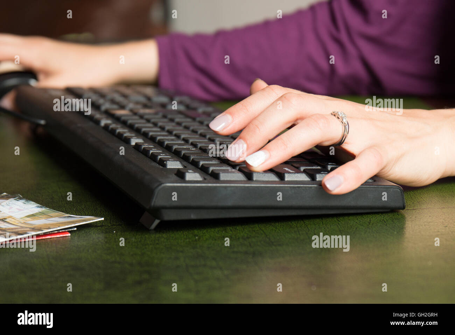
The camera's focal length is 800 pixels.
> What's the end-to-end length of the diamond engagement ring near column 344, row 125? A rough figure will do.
About 2 cm, I think.
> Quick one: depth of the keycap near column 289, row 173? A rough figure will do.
I'd say 47 cm.
